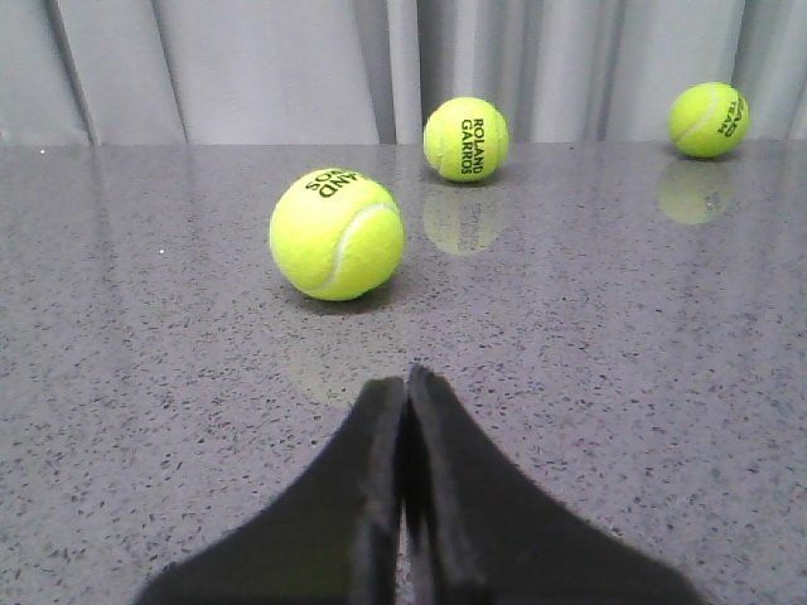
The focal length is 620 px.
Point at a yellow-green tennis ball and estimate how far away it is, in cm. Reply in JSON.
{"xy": [467, 139], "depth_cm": 48.3}
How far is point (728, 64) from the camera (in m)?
0.608
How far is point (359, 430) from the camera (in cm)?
9.7
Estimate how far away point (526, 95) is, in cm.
64.5
